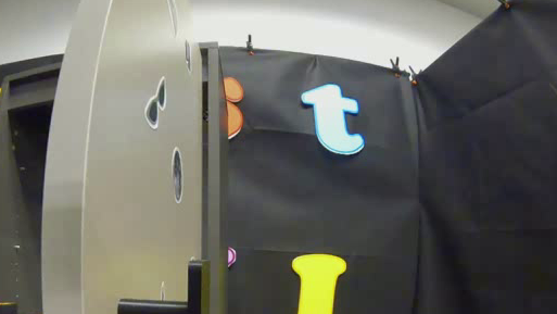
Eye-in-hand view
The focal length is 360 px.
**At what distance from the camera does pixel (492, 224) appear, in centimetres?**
I'd say 66.8 centimetres.

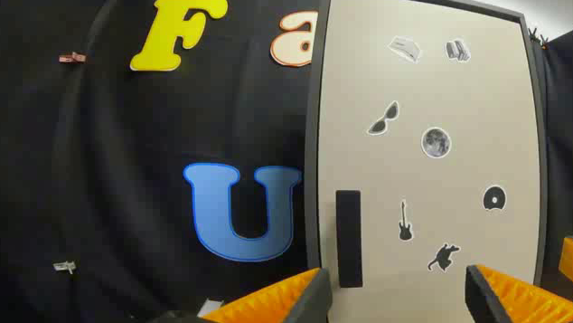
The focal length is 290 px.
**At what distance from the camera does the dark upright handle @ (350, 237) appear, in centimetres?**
I'd say 35.1 centimetres.

